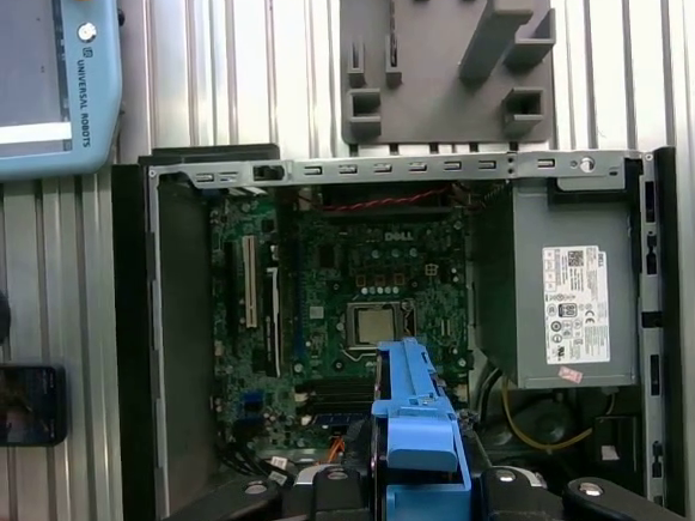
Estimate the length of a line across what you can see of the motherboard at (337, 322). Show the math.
Actual size ≈ 24.2 cm
Endpoints: (214, 325), (466, 319)
Size in the image = √((466 - 214)² + (325 - 319)²) = 252 px
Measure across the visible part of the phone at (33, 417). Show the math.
Actual size ≈ 7.9 cm
Endpoints: (33, 365), (33, 446)
Size in the image = 446 - 365 = 81 px
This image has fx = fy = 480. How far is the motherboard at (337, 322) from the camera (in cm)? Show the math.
Distance from the camera = focal length × actual size / size in the image = 480 × 24.2 / 252 = 46.1 cm
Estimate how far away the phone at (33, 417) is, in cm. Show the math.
Distance from the camera = focal length × actual size / size in the image = 480 × 7.9 / 81 = 46.8 cm
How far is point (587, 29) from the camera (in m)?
0.469
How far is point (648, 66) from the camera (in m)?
0.469
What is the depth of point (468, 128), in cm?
46.3
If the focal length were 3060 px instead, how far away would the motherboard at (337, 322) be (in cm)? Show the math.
Distance from the camera = focal length × actual size / size in the image = 3060 × 24.2 / 252 = 293.9 cm
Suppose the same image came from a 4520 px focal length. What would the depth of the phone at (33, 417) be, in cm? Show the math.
Distance from the camera = focal length × actual size / size in the image = 4520 × 7.9 / 81 = 440.8 cm
